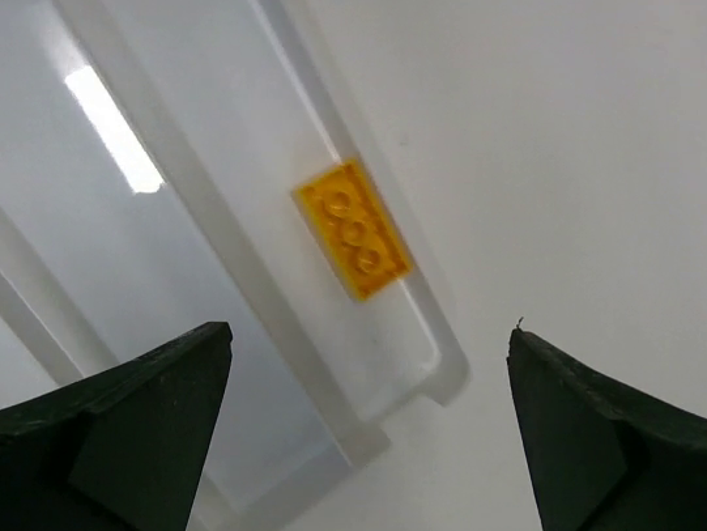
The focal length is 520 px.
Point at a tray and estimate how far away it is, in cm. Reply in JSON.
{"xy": [394, 348], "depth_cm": 29.7}
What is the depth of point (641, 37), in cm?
34.2
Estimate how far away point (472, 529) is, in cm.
33.8
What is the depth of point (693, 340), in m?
0.397
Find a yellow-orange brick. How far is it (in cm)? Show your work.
Pixel: (353, 229)
Edge pixels: (323, 173), (384, 287)
Apparent size = √((384 - 323)² + (287 - 173)²) = 129 px
Actual size ≈ 6.5 cm
Depth = focal length · actual size / apparent size = 520 · 6.5 / 129 = 26.2 cm
